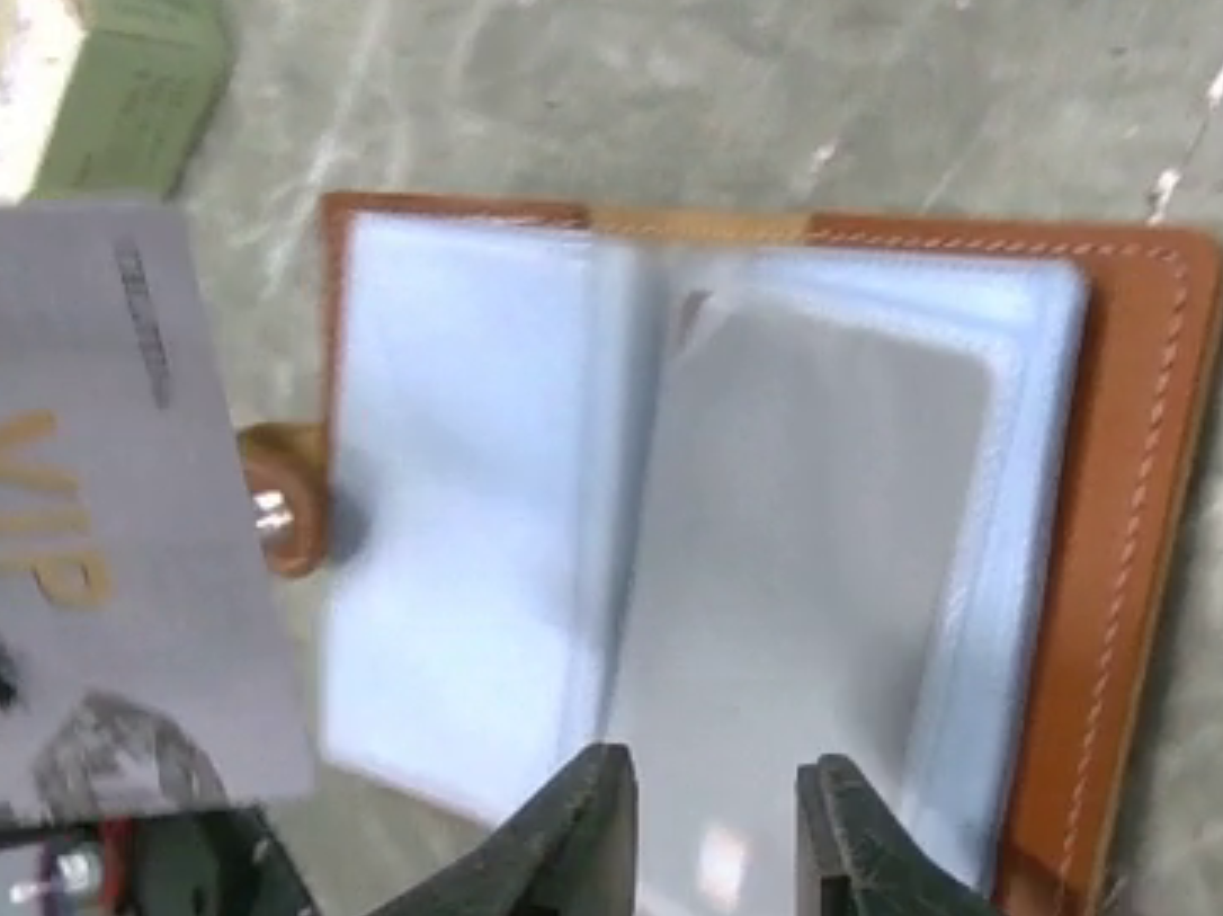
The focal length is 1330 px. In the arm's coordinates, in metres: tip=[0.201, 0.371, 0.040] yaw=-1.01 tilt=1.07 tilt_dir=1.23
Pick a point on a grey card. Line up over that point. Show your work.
Grey card: at (812, 441)
Going straight down, the gripper lands at: (876, 738)
Error right in the image ≈ -0.010 m
Error up in the image ≈ 0.036 m
Image right, in the arm's axes = (cos(yaw), sin(yaw)) = (cos(-1.01), sin(-1.01)) = (0.532, -0.847)
Image up, in the arm's axes = (-sin(yaw), cos(yaw)) = (0.847, 0.532)
Move = error right × image right + error up × image up = -0.010 × (0.532, -0.847) + 0.036 × (0.847, 0.532) = (0.025, 0.028) m
Target = tip + move = (0.201, 0.371) + (0.025, 0.028) = (0.226, 0.399) m
Length of the move = √(0.025² + 0.028²) = 0.038 m
Lined up to begin with (within 0.02 m)? 0.038 ≥ 0.02, so no
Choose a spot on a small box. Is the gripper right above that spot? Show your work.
Small box: at (99, 69)
Going straight down, the gripper lands at: (876, 738)
Error right in the image ≈ -0.213 m
Error up in the image ≈ 0.118 m
Image right, in the arm's axes = (cos(yaw), sin(yaw)) = (cos(-1.01), sin(-1.01)) = (0.532, -0.847)
Image up, in the arm's axes = (-sin(yaw), cos(yaw)) = (0.847, 0.532)
Move = error right × image right + error up × image up = -0.213 × (0.532, -0.847) + 0.118 × (0.847, 0.532) = (-0.013, 0.243) m
Target = tip + move = (0.201, 0.371) + (-0.013, 0.243) = (0.188, 0.614) m
Length of the move = √((-0.013)² + 0.243²) = 0.243 m
Lined up (within 0.02 m)? 0.243 ≥ 0.02, so no
